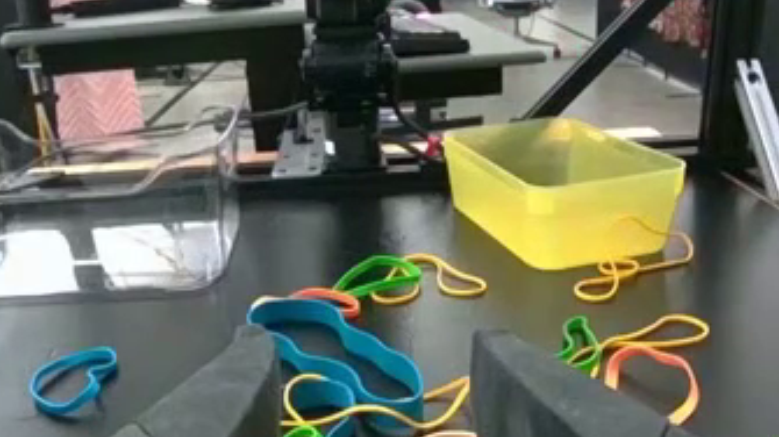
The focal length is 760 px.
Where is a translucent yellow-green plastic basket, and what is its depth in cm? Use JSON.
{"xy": [542, 205], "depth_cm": 52.2}
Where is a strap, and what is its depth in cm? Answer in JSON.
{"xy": [98, 359], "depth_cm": 47.3}
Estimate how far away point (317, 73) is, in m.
0.700
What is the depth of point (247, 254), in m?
0.619
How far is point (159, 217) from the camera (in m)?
0.547
